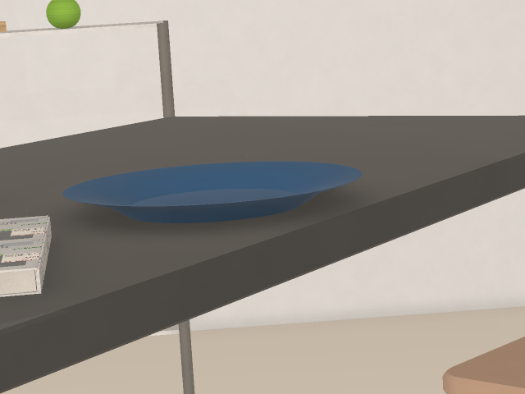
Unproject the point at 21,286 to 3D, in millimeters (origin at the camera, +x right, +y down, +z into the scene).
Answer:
(-127, 47, 742)

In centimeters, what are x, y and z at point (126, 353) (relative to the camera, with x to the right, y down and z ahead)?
(-37.6, 43.3, 390.3)

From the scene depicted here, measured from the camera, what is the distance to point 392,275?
4122mm

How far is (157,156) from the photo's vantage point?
4.365 feet

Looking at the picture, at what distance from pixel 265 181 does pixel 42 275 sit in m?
0.319

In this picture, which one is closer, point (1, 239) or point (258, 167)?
point (1, 239)

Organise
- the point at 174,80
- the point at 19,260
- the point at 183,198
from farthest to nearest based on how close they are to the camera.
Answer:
the point at 174,80, the point at 183,198, the point at 19,260

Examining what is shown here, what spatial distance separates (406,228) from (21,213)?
0.278m

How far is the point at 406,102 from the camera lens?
405.1cm

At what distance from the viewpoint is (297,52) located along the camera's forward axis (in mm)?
4013

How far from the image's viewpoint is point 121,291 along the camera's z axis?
0.739 m

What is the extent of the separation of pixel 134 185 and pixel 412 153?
0.967 feet

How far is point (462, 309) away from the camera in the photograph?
163.31 inches

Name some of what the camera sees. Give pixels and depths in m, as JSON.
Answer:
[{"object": "plate", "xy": [212, 190], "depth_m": 1.055}]

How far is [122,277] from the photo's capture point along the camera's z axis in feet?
2.531

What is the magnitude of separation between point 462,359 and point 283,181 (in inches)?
105.04

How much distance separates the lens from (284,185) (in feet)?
3.410

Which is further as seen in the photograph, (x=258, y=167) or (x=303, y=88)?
(x=303, y=88)
